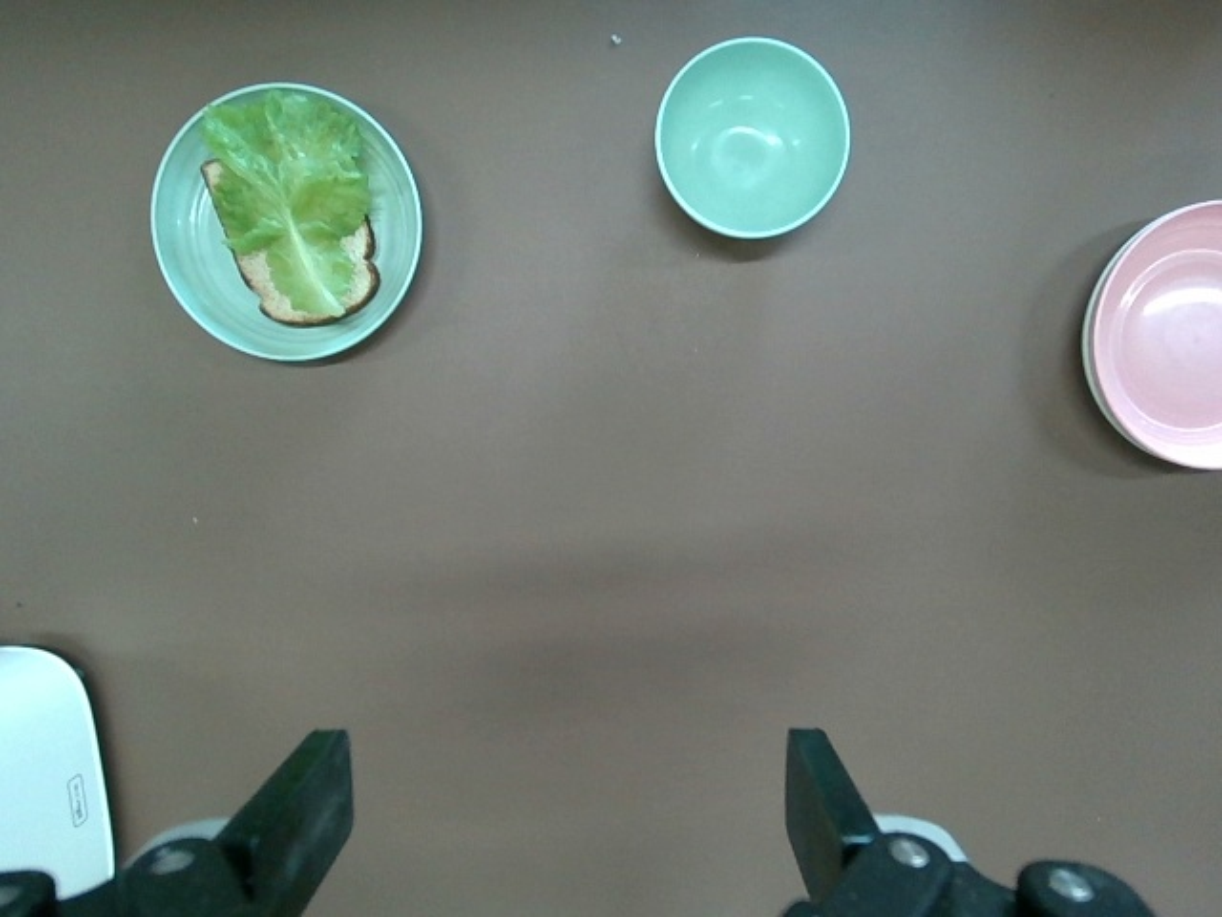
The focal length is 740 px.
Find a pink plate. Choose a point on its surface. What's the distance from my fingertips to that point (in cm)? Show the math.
Where the fingertips would meet: at (570, 746), depth ≈ 16.4 cm
Pink plate: at (1156, 314), depth ≈ 55.6 cm
Forward = object depth − fingertip depth = 55.6 − 16.4 = 39.2 cm
Right of the fingertips ≈ 41.9 cm
Down from the fingertips ≈ -17.8 cm
Distance = √(forward² + right² + down²) = √(39.2² + 41.9² + (-17.8)²) = 60.1 cm
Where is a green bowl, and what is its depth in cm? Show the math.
Location: (753, 119)
Edges: (683, 68), (822, 207)
Span in pixels = √((822 − 683)² + (207 − 68)²) = 197 px
Physical span ≈ 14.0 cm
Distance = focal length × physical span / span in pixels = 740 × 14.0 / 197 = 52.6 cm
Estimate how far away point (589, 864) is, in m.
0.609
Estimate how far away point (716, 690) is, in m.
0.594
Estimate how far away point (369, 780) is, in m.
0.603
